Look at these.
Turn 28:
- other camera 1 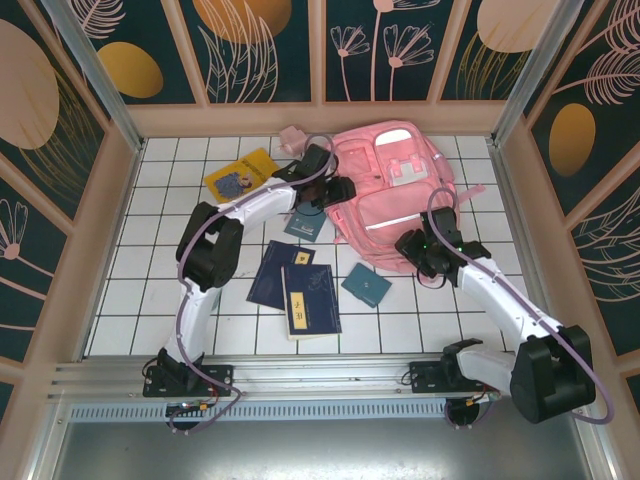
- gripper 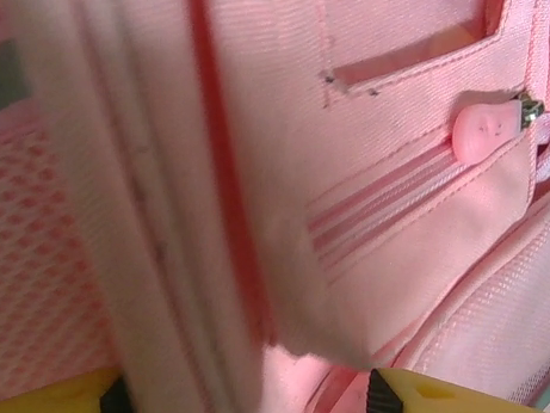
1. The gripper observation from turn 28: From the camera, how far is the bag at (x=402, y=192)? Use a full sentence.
From where the picture was taken, the bag at (x=402, y=192) is about 4.2 inches away.
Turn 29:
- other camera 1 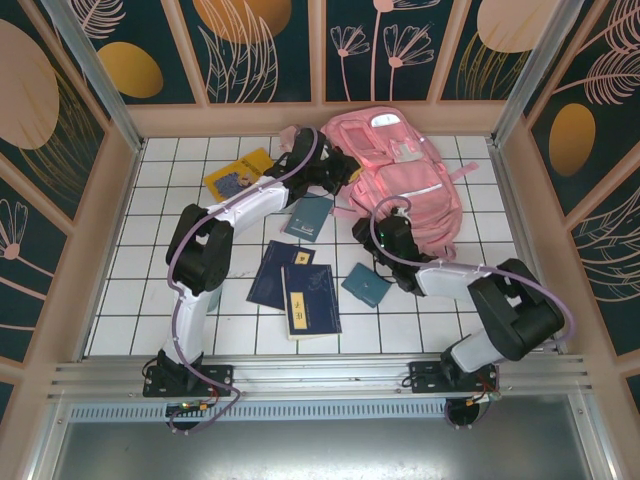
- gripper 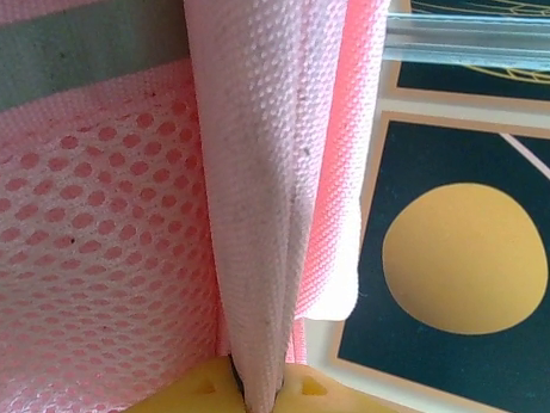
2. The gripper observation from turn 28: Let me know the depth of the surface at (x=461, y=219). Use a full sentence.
The camera is separated from the surface at (x=461, y=219) by 4.8 inches.
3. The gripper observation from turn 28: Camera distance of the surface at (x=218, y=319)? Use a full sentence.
The surface at (x=218, y=319) appears at a camera distance of 3.3 inches.
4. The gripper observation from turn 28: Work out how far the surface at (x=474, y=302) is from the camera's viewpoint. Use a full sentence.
The camera sees the surface at (x=474, y=302) at a depth of 5.7 inches.
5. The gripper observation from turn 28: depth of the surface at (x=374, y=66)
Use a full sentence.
The range from the camera to the surface at (x=374, y=66) is 3.9 inches.
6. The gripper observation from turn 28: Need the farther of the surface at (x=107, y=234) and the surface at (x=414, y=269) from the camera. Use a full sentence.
Depth comparison of the surface at (x=107, y=234) and the surface at (x=414, y=269): the farther is the surface at (x=414, y=269).
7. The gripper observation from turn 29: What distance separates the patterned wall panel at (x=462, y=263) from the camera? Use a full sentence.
The patterned wall panel at (x=462, y=263) appears at a camera distance of 22.4 inches.
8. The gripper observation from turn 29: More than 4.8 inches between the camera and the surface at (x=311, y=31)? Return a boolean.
false
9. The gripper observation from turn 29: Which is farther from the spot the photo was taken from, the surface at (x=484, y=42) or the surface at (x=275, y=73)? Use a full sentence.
In terms of distance to the camera, between the surface at (x=484, y=42) and the surface at (x=275, y=73) the larger belongs to the surface at (x=484, y=42).
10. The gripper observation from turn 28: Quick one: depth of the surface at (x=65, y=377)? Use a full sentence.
In camera coordinates, the surface at (x=65, y=377) has a depth of 3.2 inches.
